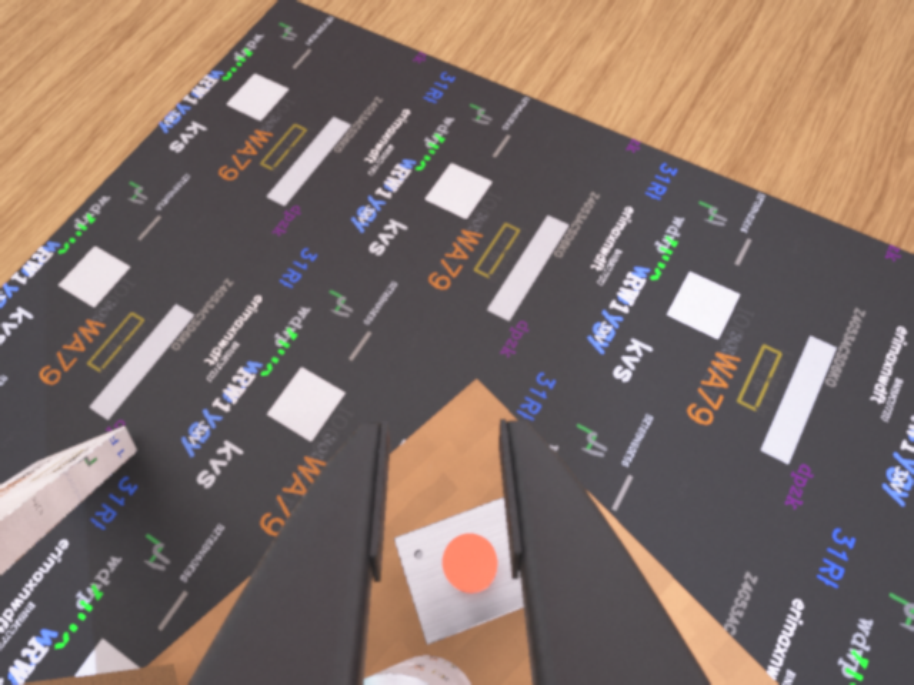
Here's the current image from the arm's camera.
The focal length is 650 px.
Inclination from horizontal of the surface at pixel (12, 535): 90°
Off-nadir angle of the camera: 24°
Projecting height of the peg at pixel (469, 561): 2 centimetres
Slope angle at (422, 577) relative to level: 0°
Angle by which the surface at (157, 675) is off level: 90°
